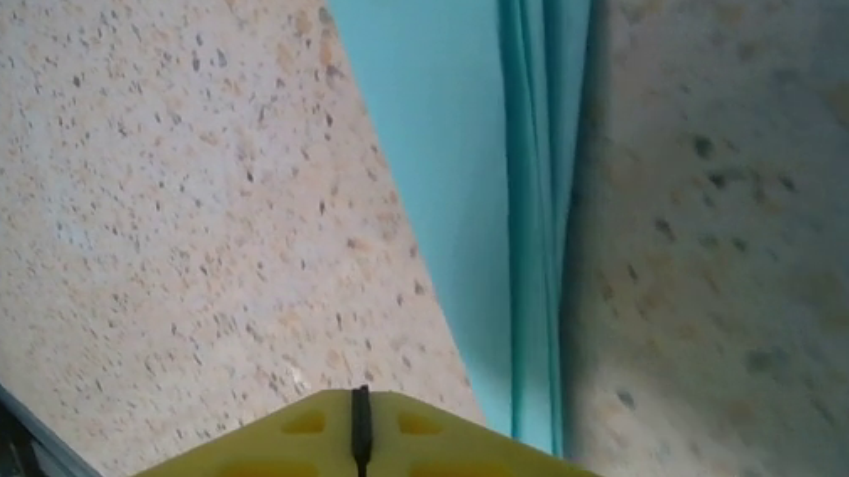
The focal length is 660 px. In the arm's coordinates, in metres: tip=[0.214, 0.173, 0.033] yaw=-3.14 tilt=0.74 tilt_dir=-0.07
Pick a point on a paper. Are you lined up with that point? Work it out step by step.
Paper: pixel (419, 24)
Going straight down, the gripper lands at: (462, 344)
Error right in the image ≈ -0.011 m
Error up in the image ≈ 0.051 m
Image right, in the arm's axes = (cos(yaw), sin(yaw)) = (cos(-3.14), sin(-3.14)) = (-1.000, -0.002)
Image up, in the arm's axes = (-sin(yaw), cos(yaw)) = (0.002, -1.000)
Move = error right × image right + error up × image up = -0.011 × (-1.000, -0.002) + 0.051 × (0.002, -1.000) = (0.011, -0.051) m
New position = tip + move = (0.214, 0.173) + (0.011, -0.051) = (0.225, 0.122) m
Distance to move = √(0.011² + (-0.051)²) = 0.052 m
Lined up (within 0.02 m)? 0.052 ≥ 0.02, so no
